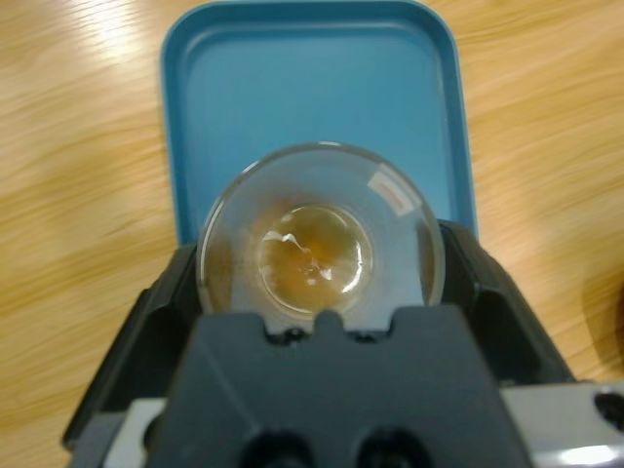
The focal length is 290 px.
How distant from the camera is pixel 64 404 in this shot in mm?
163

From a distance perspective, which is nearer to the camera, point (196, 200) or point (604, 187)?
point (196, 200)

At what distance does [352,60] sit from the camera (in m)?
0.180

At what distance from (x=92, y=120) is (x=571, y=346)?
334 mm

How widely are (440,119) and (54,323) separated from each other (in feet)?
0.861

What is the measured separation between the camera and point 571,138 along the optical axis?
194 millimetres

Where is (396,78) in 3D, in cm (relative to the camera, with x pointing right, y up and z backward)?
(4.9, 11.0, -18.2)

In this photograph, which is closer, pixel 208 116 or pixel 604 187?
pixel 208 116

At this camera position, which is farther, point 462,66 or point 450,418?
point 462,66

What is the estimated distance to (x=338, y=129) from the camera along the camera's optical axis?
0.584ft

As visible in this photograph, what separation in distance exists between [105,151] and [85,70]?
2.01 inches

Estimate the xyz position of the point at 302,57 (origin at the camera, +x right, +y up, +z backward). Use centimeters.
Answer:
(-1.0, 12.0, -17.7)

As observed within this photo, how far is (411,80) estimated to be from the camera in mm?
183

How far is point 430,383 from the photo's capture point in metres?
0.045

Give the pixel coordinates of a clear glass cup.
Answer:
(318, 190)

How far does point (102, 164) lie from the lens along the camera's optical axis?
0.550 feet

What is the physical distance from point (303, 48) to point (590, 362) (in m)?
0.279

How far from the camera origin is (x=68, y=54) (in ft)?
0.547
